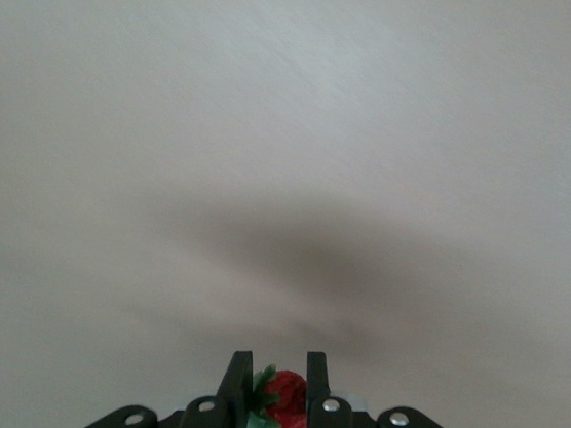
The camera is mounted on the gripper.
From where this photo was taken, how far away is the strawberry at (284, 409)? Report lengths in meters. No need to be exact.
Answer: It's roughly 0.15 meters from the lens.
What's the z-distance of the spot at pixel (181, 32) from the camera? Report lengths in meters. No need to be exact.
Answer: Approximately 0.22 meters.
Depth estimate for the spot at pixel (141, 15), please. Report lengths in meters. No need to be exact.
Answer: Roughly 0.23 meters from the viewpoint.
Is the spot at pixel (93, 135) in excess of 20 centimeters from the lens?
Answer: Yes
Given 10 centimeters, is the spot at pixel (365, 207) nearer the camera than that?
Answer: No
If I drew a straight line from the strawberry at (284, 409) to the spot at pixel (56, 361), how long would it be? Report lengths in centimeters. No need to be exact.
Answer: Estimated: 19 centimeters.
